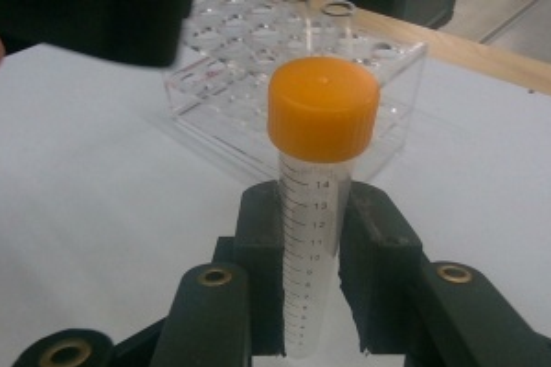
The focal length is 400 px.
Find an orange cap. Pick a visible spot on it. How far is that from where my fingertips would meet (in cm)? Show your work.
Where the fingertips would meet: at (314, 243), depth ≈ 11.2 cm
Orange cap: at (324, 88), depth ≈ 6.7 cm
Ahead = object depth - fingertip depth = 6.7 - 11.2 = -4.5 cm
Right of the fingertips ≈ -0.2 cm
Down from the fingertips ≈ -2.8 cm
Distance = √(ahead² + right² + down²) = √((-4.5)² + (-0.2)² + (-2.8)²) = 5.3 cm
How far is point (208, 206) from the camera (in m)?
0.24
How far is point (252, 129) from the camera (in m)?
0.25
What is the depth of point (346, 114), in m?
0.06
